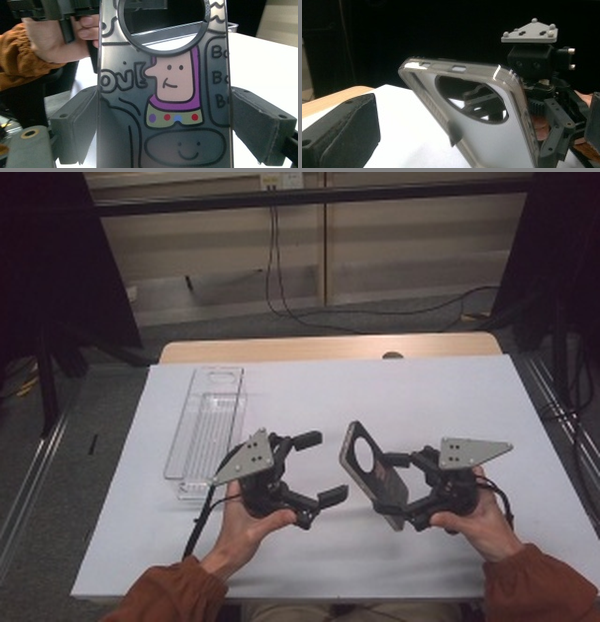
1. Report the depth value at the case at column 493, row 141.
0.168 m
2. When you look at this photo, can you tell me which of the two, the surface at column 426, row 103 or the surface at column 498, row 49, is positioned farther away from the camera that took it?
The surface at column 498, row 49
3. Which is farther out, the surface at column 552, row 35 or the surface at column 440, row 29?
The surface at column 440, row 29
